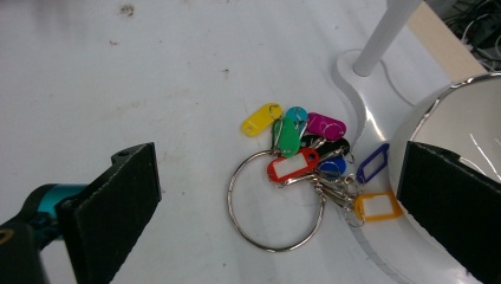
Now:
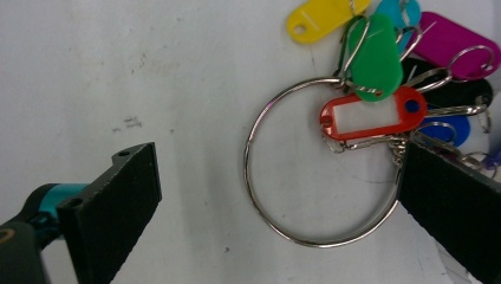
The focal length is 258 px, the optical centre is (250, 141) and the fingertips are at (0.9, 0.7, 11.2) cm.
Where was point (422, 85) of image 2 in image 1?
[315, 146]
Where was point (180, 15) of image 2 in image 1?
[184, 131]
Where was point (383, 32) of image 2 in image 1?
[289, 124]
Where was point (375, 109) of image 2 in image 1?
[294, 161]
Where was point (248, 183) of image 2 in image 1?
[232, 217]
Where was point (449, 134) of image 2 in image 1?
[335, 167]
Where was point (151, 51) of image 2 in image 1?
[169, 151]
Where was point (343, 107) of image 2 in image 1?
[278, 163]
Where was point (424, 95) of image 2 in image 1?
[316, 150]
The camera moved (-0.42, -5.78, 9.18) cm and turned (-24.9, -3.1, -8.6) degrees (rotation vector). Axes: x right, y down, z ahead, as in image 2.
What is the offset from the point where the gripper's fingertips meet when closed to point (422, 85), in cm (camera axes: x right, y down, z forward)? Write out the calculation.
Match in image 1: (315, 146)
Lens distortion: small
Corrected for the turn = (315, 146) rotated by (24.9, 3.1, 8.6) degrees = (344, 39)
Disparity in x = 344 - 422 = -78 px
Pixels from centre = 344 - 250 = 94 px
Depth = (focal length * move right - pixels from centre * move ahead) / disparity = (258 * (-0.42) - 94 * 9.18) / (-78) = (-108.36 - 862.92) / (-78) = -971.28 / (-78) = 12.5 cm
Right of the camera = (x - centre x) * depth / focal length = (422 - 250) * 12.5 / 258 = 8.3 cm
Down from the camera = (y - centre y) * depth / focal length = (85 - 141) * 12.5 / 258 = -2.7 cm
From the fingertips = (right, down, depth) - fingertips = (8.3, -2.7, 12.5) - (0.9, 0.7, 11.2) = (7.4, -3.4, 1.3) cm
Between the fingers? no
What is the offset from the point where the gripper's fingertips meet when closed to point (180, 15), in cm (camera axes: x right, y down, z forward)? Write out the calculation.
Match in image 1: (184, 131)
Lens distortion: small
Corrected for the turn = (184, 131) rotated by (24.9, 3.1, 8.6) degrees = (203, 0)
Disparity in x = 203 - 180 = 23 px
Pixels from centre = 203 - 250 = -47 px
Depth = (focal length * move right - pixels from centre * move ahead) / disparity = (258 * (-0.42) - (-47) * 9.18) / 23 = (-108.36 - (-431.46)) / 23 = 323.1 / 23 = 14.0 cm
Right of the camera = (x - centre x) * depth / focal length = (180 - 250) * 14.0 / 258 = -3.8 cm
Down from the camera = (y - centre y) * depth / focal length = (15 - 141) * 14.0 / 258 = -6.8 cm
From the fingertips = (right, down, depth) - fingertips = (-3.8, -6.8, 14.0) - (0.9, 0.7, 11.2) = (-4.7, -7.5, 2.8) cm
Between the fingers? no
